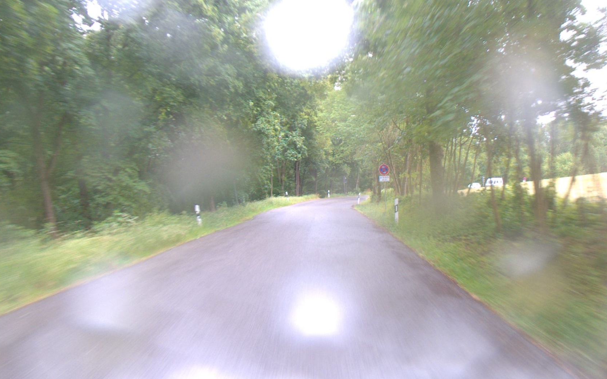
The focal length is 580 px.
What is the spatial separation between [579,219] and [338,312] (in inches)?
334

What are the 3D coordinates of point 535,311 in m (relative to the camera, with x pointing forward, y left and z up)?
(7.12, -2.84, -1.42)

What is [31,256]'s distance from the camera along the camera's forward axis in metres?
9.97

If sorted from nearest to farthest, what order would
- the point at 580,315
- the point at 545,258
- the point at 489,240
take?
the point at 580,315 < the point at 545,258 < the point at 489,240

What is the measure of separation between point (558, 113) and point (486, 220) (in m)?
3.68

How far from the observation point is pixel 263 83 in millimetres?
30914

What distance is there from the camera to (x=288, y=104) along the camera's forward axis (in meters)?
32.9

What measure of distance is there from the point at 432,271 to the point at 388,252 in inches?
102

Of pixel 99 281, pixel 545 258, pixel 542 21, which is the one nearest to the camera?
pixel 542 21

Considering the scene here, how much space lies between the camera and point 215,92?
30681 millimetres

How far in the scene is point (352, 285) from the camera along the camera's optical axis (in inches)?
346

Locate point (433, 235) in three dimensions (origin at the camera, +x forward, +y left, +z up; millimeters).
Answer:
(18457, -4120, -1375)

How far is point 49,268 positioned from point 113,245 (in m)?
2.71

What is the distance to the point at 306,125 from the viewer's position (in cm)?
7158

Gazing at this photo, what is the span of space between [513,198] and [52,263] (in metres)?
13.2

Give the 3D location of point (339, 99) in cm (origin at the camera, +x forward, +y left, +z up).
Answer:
(5153, -321, 762)

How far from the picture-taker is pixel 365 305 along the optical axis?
290 inches

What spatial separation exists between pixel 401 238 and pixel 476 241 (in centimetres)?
210

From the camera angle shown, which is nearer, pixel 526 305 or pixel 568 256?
pixel 526 305

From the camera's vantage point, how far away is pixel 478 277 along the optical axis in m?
10.0

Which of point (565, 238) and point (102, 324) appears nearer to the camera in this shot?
point (102, 324)

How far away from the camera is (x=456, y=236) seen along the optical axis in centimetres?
1725

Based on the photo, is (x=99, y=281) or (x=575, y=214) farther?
(x=575, y=214)
